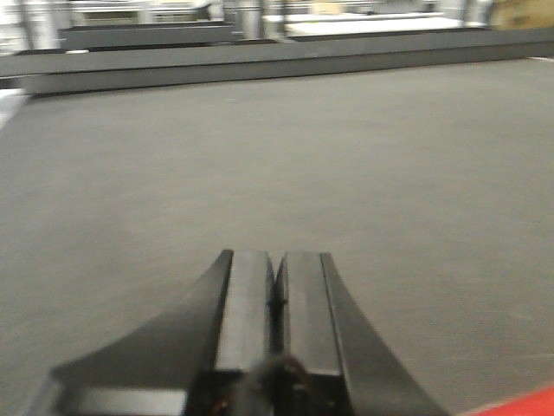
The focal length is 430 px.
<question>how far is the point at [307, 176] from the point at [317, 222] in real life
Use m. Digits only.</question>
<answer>0.113</answer>
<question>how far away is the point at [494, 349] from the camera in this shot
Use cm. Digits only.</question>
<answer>26.7</answer>
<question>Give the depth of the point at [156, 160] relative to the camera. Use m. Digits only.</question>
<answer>0.575</answer>
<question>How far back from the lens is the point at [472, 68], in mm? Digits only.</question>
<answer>1315</answer>
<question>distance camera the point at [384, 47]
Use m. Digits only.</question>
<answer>1.399</answer>
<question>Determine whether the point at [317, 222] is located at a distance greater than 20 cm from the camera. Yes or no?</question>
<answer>Yes.</answer>
